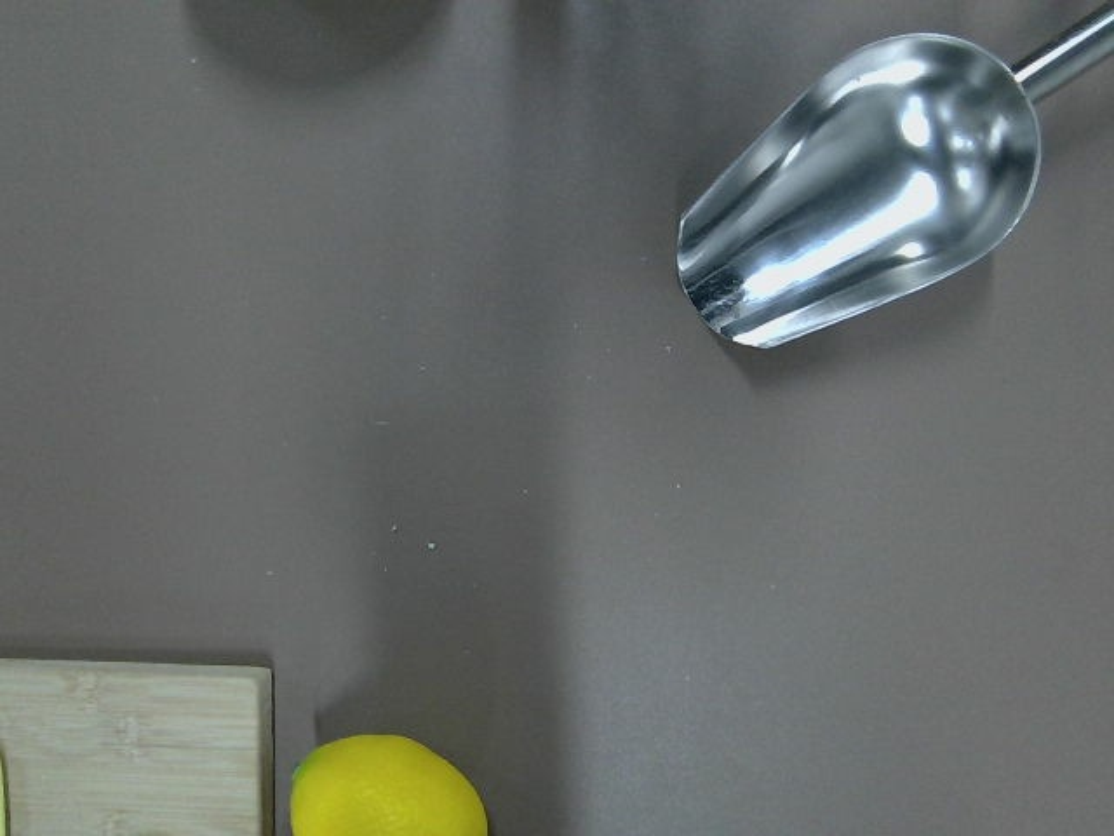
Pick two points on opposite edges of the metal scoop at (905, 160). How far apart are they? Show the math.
Physical size ~ 9.8 cm
Edge pixels: (853, 55), (959, 268)
Apparent size = sqrt((959 - 853)**2 + (268 - 55)**2) = 238 px
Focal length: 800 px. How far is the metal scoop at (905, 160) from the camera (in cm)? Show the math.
Depth = focal length * physical size / apparent size = 800 * 9.8 / 238 = 32.9 cm
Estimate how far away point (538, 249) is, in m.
0.38
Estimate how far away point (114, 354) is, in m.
0.40
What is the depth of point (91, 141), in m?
0.40
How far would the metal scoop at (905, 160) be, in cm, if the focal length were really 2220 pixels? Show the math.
Depth = focal length * physical size / apparent size = 2220 * 9.8 / 238 = 91.4 cm
